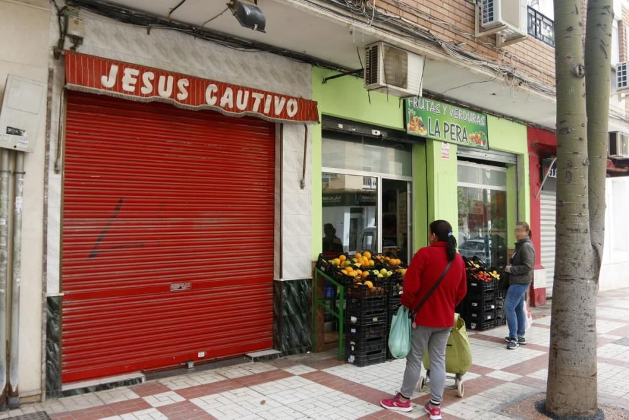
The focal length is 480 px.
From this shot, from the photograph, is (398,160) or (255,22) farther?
(398,160)

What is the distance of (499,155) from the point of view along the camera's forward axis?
10781 millimetres

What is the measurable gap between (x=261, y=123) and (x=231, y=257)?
188 cm

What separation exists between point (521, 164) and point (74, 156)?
971 cm

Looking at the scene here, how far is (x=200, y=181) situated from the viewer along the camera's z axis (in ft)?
19.6

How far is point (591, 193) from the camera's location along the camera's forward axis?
4984 mm

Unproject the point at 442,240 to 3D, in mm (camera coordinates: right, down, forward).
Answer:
(1226, 289, 4574)

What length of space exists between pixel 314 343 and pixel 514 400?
9.04 feet

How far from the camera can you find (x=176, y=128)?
19.0 ft

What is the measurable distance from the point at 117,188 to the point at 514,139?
8901 millimetres

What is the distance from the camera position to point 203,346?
19.6ft

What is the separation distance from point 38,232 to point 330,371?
3.63 meters

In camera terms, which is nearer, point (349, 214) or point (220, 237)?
point (220, 237)

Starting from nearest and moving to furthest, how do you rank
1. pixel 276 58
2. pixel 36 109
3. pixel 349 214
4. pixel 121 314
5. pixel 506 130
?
pixel 36 109, pixel 121 314, pixel 276 58, pixel 349 214, pixel 506 130

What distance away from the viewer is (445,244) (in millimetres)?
4531

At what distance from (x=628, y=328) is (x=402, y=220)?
14.9ft

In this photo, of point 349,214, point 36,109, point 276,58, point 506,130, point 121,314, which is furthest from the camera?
point 506,130

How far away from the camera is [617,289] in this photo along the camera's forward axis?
14.7 m

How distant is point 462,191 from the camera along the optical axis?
10.1 m

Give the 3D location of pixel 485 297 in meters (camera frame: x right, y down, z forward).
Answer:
(2.94, 1.51, 8.23)

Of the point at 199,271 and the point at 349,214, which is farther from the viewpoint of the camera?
the point at 349,214

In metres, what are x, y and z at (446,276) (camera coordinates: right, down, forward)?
(1.22, 0.62, 4.42)

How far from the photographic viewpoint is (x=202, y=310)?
596 cm
